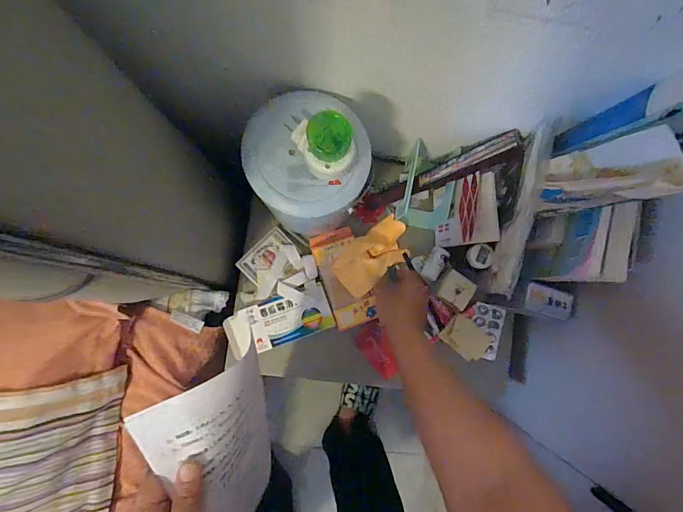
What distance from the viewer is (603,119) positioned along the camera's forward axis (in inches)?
16.71

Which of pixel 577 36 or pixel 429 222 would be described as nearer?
pixel 577 36

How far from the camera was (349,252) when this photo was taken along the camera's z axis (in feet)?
2.104

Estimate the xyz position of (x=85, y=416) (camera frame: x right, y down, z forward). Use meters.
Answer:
(-0.318, 0.201, 0.516)

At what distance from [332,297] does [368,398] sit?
1.744 feet

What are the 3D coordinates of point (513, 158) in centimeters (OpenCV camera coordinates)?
(24.7, -14.0, 53.2)

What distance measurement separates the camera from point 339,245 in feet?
2.106

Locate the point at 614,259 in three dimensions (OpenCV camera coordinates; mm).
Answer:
(316, 4, 419)

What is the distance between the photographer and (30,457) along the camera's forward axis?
1.599 feet

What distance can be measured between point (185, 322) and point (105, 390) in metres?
0.121

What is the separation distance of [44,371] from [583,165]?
0.648 meters

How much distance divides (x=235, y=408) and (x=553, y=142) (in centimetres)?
49.9

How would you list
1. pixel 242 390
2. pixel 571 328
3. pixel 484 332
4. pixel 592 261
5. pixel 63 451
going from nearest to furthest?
pixel 242 390 < pixel 592 261 < pixel 63 451 < pixel 571 328 < pixel 484 332

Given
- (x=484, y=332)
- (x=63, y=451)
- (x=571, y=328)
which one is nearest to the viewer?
(x=63, y=451)

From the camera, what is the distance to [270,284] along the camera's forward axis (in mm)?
624

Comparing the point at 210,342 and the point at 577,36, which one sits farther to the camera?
the point at 210,342

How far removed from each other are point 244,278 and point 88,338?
21.8 centimetres

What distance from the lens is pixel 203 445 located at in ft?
1.077

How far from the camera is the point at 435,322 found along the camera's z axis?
651 mm

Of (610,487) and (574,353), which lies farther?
(574,353)

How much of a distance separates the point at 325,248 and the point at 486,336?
0.321 metres

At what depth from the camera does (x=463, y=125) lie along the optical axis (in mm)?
587

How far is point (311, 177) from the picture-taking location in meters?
0.460
